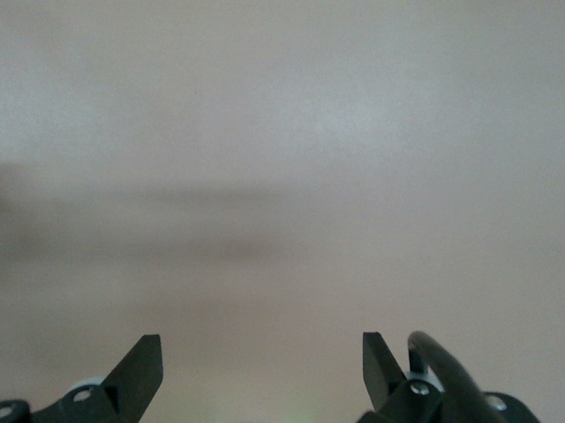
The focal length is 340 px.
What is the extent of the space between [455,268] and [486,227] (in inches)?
3.56

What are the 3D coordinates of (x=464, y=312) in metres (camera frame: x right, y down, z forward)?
(0.340, 0.189, 0.641)

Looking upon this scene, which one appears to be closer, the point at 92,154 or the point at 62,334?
the point at 92,154

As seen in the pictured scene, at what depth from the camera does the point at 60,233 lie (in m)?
0.622

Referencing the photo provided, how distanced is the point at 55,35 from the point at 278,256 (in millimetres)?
526

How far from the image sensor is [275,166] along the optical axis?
23.33 inches

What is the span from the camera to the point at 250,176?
23.49 inches

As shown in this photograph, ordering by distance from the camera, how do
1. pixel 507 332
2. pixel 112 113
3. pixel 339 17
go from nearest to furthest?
pixel 339 17 → pixel 112 113 → pixel 507 332

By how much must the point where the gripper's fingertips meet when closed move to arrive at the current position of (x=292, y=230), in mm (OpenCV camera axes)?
(25, -28, 451)

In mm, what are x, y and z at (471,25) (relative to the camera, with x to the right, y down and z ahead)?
(299, -301, 541)

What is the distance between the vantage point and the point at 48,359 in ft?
2.201

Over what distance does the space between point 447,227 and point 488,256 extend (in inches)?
3.84

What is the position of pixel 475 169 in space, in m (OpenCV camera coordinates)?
(0.330, -0.075, 0.587)

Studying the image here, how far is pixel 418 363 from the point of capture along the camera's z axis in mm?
125

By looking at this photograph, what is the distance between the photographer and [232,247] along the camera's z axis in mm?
622

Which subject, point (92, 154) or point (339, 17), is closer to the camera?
point (339, 17)

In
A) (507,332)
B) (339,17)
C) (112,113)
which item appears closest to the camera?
(339,17)

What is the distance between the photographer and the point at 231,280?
25.01 inches

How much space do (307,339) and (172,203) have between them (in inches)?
14.23

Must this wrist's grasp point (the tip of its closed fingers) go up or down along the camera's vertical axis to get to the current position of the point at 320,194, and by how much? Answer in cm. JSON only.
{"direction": "up", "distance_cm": 9.2}

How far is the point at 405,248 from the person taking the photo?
61.8cm

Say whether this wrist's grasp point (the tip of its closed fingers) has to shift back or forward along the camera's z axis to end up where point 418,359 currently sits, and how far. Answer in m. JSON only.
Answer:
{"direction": "back", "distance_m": 0.039}

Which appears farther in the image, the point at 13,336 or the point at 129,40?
the point at 13,336

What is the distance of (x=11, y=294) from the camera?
0.647 metres

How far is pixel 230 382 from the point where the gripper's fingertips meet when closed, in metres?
0.592

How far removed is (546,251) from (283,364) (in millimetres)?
532

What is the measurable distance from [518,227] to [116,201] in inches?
28.38
